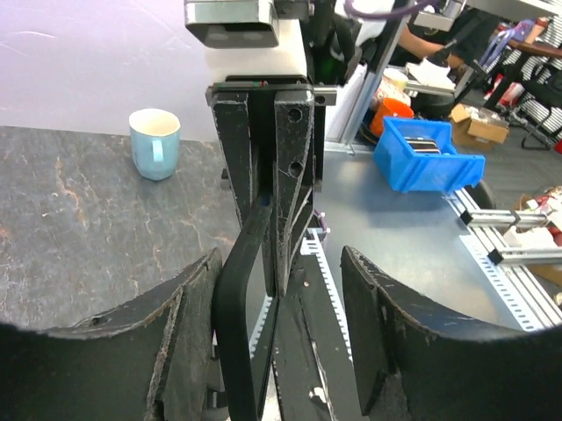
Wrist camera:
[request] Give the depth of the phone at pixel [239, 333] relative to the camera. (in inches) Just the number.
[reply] 4.8
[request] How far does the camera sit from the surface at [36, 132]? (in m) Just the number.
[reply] 0.661
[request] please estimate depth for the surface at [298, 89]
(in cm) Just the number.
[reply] 19.4
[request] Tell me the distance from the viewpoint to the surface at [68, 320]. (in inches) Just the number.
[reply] 17.2
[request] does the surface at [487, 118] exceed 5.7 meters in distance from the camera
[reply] no
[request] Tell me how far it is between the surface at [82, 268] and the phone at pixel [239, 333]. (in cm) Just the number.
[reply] 46.2
